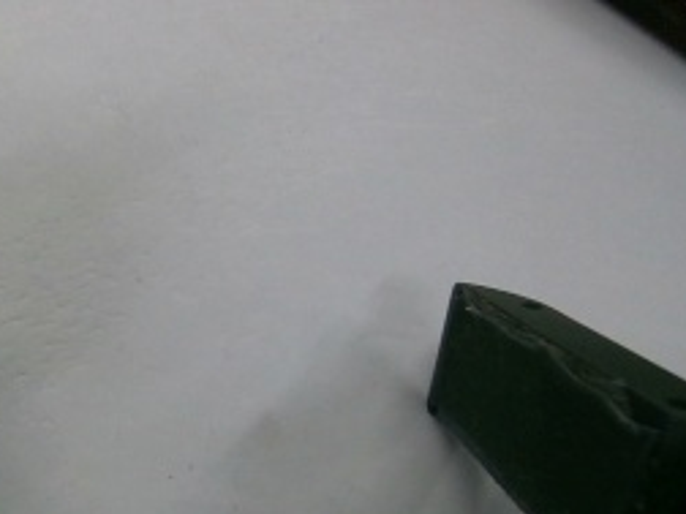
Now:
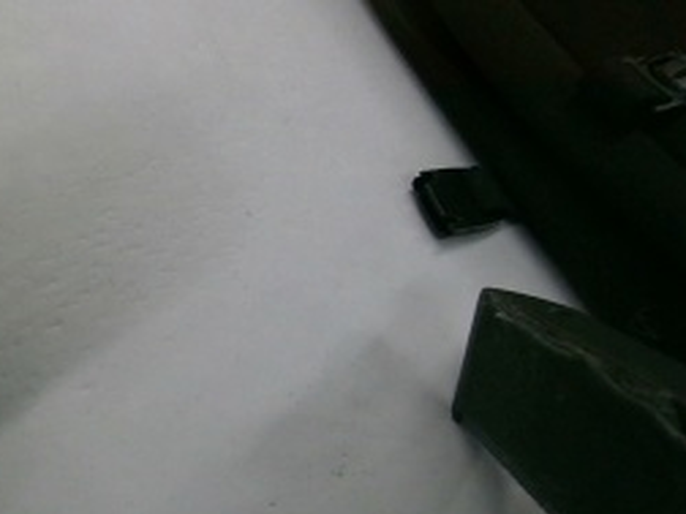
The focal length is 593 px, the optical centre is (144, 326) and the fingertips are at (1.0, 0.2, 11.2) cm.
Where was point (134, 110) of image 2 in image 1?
[30, 169]
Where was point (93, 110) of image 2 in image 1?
out of view
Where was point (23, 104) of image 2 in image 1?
out of view
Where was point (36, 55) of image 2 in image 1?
out of view
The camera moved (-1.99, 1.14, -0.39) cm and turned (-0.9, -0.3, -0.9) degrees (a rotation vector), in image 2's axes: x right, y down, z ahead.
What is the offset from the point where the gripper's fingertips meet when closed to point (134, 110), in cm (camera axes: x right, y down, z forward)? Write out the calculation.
Match in image 1: (30, 169)
Lens distortion: small
Without the rotation = (30, 169) rotated by (0.9, 0.3, 0.9) degrees = (35, 157)
Shift in x = 35 − 134 = -99 px
Pixels from centre = 35 − 144 = -109 px
Depth = (focal length × move right − pixels from centre × move ahead) ÷ shift = (593 × (-1.99) − (-109) × (-0.39)) ÷ (-99) = (-1180.07 − 42.51) ÷ (-99) = -1222.58 ÷ (-99) = 12.3 cm
Right of the camera = (x − centre x) × depth ÷ focal length = (134 − 144) × 12.3 ÷ 593 = -0.2 cm
Down from the camera = (y − centre y) × depth ÷ focal length = (110 − 326) × 12.3 ÷ 593 = -4.5 cm
From the fingertips = (right, down, depth) − fingertips = (-0.2, -4.5, 12.3) − (1.0, 0.2, 11.2) = (-1.2, -4.7, 1.1) cm
Would the fingertips close on that exact spot? no
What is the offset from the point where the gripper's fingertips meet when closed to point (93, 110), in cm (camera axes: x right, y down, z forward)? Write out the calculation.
Match in image 1: out of view, so can't triangulate
Depth by eye ≈ 12.4 cm
Right of the camera = (x − centre x) × depth ÷ focal length = (93 − 144) × 12.4 ÷ 593 = -1.1 cm
Down from the camera = (y − centre y) × depth ÷ focal length = (110 − 326) × 12.4 ÷ 593 = -4.5 cm
From the fingertips = (right, down, depth) − fingertips = (-1.1, -4.5, 12.4) − (1.0, 0.2, 11.2) = (-2.1, -4.7, 1.2) cm
Would the fingertips close on that exact spot? no
